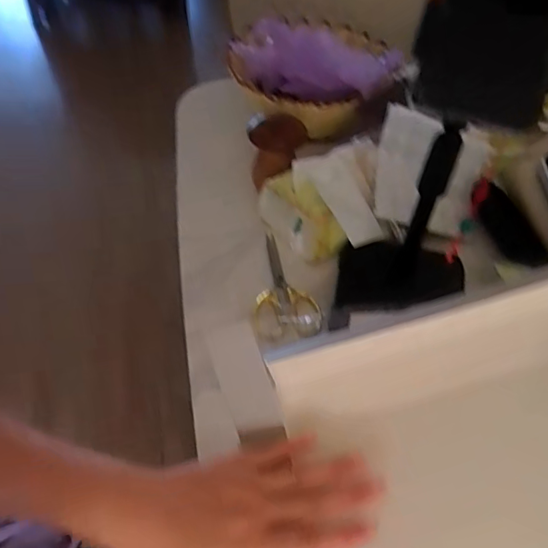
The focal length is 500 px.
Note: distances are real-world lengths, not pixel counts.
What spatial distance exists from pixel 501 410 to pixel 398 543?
125 millimetres

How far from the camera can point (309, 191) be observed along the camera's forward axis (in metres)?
0.493

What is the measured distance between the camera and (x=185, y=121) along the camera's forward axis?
63.0cm

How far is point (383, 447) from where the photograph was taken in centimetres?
37.4

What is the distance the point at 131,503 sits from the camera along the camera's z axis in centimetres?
31.7

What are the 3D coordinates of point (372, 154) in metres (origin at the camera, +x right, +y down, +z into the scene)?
(0.099, -0.119, 0.511)

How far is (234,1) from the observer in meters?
1.058

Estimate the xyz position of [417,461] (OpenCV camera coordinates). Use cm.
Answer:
(10.9, 14.3, 36.9)

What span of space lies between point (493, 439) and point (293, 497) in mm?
157

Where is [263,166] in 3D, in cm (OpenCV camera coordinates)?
(-1.1, -11.2, 53.8)

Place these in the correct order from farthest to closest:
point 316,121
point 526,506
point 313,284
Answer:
point 316,121 > point 313,284 > point 526,506

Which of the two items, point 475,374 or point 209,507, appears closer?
point 209,507

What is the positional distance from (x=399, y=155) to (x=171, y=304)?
0.977 metres

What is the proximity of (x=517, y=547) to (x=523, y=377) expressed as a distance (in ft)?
0.396

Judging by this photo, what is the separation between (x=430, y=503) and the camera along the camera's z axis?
1.189 feet

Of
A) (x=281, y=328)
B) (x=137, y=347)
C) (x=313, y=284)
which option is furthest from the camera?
(x=137, y=347)

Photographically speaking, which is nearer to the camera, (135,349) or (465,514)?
(465,514)

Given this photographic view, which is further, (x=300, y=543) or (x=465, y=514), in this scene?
(x=465, y=514)

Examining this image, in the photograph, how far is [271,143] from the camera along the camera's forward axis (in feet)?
1.748

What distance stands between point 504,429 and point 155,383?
1.161 m

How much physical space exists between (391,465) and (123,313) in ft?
4.061

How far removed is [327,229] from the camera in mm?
491

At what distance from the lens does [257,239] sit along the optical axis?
0.525 meters
